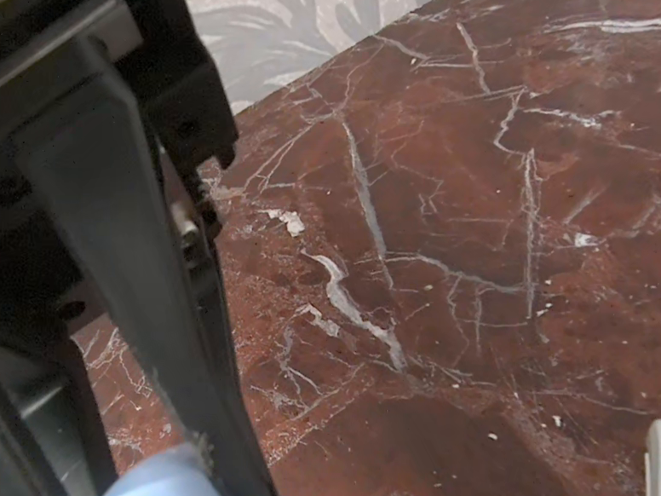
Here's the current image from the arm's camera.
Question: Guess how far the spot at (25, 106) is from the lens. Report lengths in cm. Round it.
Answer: 9 cm

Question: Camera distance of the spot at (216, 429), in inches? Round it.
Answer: 3 in

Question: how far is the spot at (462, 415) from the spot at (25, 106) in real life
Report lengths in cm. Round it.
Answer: 23 cm

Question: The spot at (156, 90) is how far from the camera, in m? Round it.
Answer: 0.12 m

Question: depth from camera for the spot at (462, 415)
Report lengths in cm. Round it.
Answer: 27 cm

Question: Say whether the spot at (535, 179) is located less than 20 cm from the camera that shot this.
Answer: no

